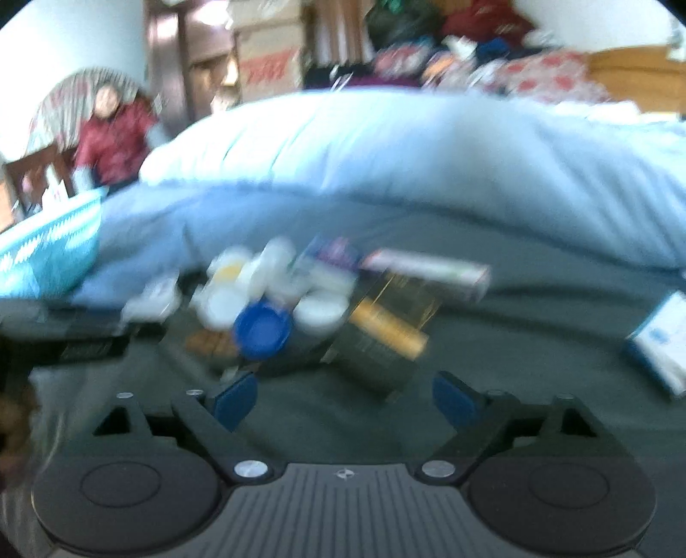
the spot at [204, 412] range from camera	7.7cm.
the spot at [558, 220] behind the black carton at pixel [386, 339] (depth)	14.3cm.
farther one between the spot at [513, 241] and the spot at [466, 46]	The spot at [466, 46].
the black carton at pixel [386, 339]–the spot at [513, 241] distance	19.5cm.
